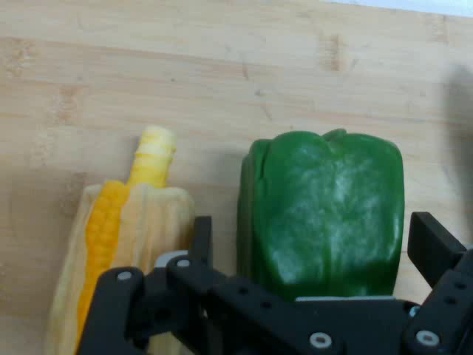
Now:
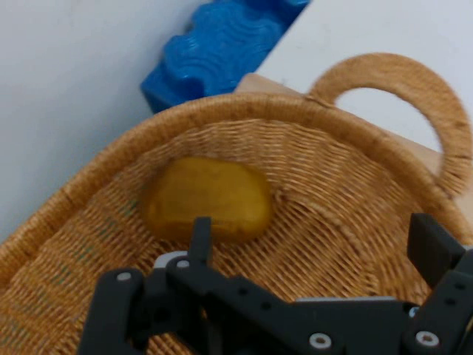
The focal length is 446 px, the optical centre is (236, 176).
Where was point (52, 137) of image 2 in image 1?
out of view
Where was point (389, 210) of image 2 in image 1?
out of view
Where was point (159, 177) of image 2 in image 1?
out of view
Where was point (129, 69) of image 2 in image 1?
out of view
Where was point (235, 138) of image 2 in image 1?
out of view
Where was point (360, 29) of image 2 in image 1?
out of view
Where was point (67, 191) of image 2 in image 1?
out of view
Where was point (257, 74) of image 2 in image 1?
out of view
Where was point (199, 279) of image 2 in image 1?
on the gripper
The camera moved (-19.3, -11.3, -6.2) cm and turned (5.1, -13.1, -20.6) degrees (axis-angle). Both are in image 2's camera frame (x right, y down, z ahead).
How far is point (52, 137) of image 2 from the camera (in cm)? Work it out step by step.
In image 1: out of view, so can't triangulate
Depth by eye ≈ 47.9 cm
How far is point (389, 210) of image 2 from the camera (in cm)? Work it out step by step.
In image 1: out of view, so can't triangulate
Depth by eye ≈ 30.5 cm
